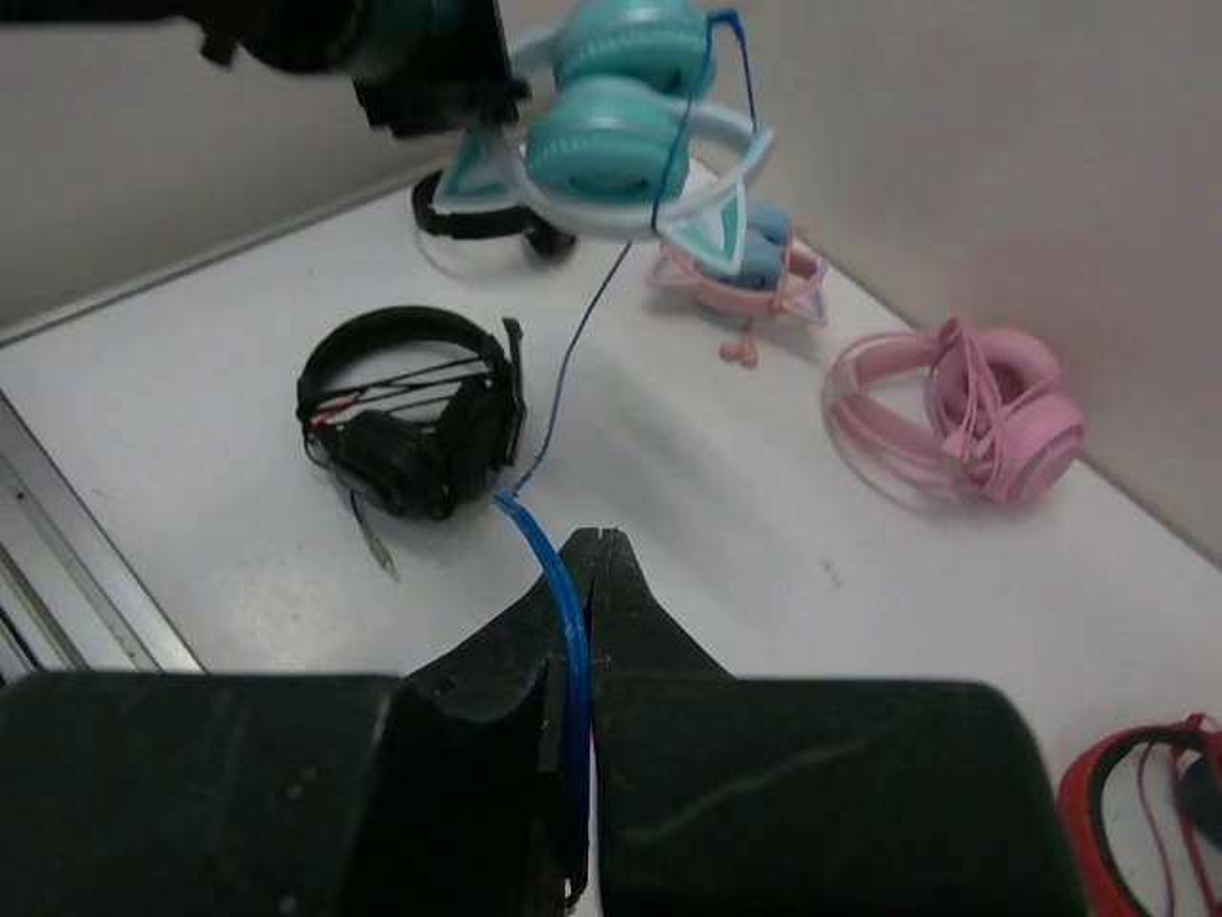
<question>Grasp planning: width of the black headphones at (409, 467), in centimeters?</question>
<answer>~16.1 centimeters</answer>
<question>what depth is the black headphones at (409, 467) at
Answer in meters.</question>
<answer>~0.493 meters</answer>
